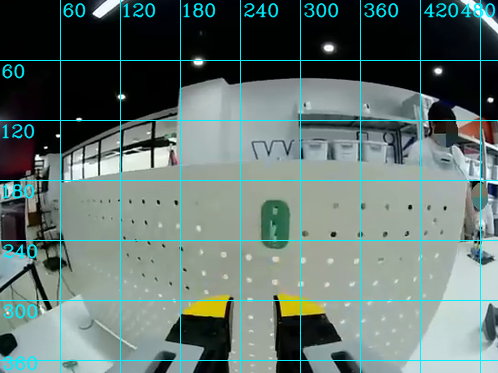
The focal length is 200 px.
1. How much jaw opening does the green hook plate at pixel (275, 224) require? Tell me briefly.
Close to 25 mm.
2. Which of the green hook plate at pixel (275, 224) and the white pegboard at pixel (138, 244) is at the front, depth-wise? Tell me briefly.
Should be the green hook plate.
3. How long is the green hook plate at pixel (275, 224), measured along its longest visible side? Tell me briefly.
Around 46 mm long.
